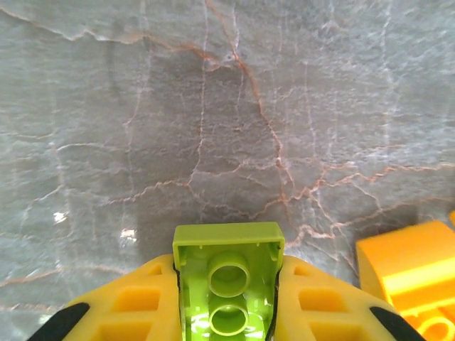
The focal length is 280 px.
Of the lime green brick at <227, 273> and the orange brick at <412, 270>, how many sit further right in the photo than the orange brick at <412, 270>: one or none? None
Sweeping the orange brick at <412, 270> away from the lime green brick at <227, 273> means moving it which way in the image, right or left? Right
